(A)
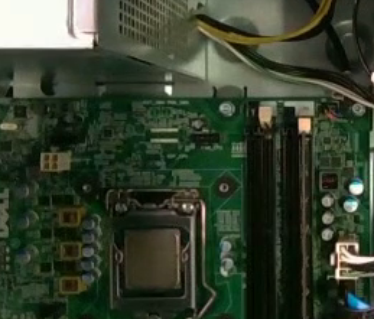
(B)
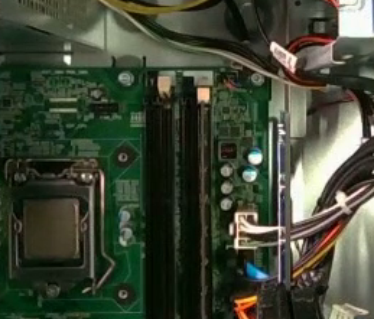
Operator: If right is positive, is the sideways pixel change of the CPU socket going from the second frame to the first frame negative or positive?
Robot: positive
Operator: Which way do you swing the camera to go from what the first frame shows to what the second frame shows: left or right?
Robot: right
